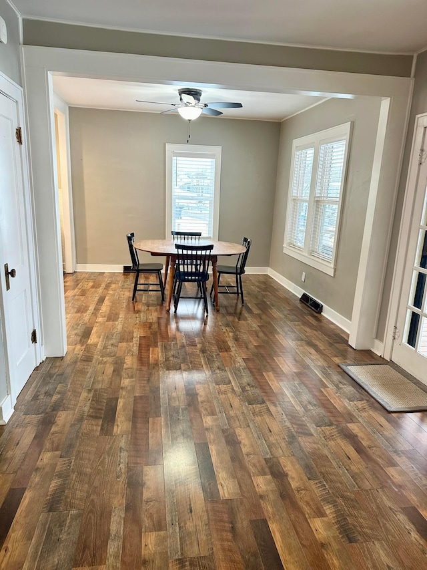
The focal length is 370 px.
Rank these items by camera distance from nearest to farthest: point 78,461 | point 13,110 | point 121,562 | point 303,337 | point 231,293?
point 121,562
point 78,461
point 13,110
point 303,337
point 231,293

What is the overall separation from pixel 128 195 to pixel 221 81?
3650 mm

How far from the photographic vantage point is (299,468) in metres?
2.07

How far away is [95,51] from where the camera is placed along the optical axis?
2771mm

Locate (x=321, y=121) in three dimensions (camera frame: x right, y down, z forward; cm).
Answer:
(141, -213, 488)

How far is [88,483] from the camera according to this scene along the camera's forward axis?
1.91 meters

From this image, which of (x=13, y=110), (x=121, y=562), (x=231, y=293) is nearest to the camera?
(x=121, y=562)

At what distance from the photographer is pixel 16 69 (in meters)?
2.61

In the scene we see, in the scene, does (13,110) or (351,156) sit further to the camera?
(351,156)

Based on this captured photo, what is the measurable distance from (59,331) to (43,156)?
57.1 inches

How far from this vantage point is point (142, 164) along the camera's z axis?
244 inches

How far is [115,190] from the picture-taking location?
6.22 m

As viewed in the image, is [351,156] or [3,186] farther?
[351,156]

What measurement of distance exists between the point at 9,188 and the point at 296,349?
111 inches

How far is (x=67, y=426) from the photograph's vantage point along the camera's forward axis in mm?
2350

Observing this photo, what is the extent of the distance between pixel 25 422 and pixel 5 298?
2.63 feet

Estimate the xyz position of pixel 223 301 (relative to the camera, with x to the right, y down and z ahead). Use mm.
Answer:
(135, 223, 5191)

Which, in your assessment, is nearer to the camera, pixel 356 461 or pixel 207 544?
pixel 207 544

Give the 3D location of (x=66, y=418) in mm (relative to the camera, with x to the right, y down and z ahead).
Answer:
(-963, 873, 2436)

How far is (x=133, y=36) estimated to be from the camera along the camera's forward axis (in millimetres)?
2814

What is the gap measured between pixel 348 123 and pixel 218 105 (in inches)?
58.5

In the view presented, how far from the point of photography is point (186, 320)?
4.39m

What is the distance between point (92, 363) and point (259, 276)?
4.07m
